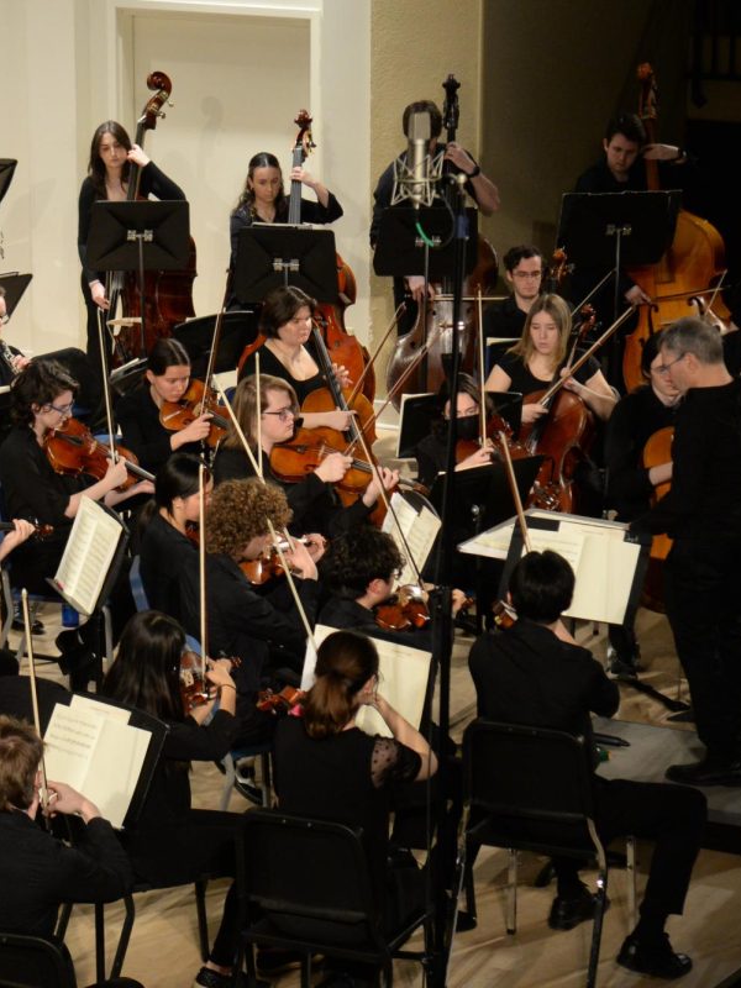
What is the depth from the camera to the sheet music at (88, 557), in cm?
942.2
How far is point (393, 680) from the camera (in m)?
8.125
